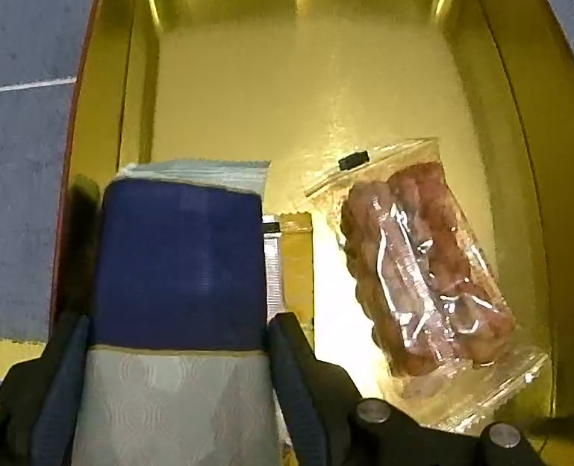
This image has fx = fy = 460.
Q1. Camera distance of the spot at pixel (163,426)?
A) 99 millimetres B) 163 millimetres
A1. A)

Q2. Which lies at a shorter distance from the camera: the spot at pixel (328,253) or the blue-and-grey packet at (178,341)?
A) the spot at pixel (328,253) B) the blue-and-grey packet at (178,341)
A2. B)

Q3. I want to know how far the gold tin at (551,103) is from the camera.
A) 158 millimetres B) 252 millimetres C) 400 millimetres D) 636 millimetres
A3. A)

Q4. Does the spot at pixel (38,7) sit beyond the 300 millimetres mark from the camera?
A) Yes B) No
A4. B)

Q5. The spot at pixel (207,27) — depth?
A) 188 millimetres B) 107 millimetres
A5. A)

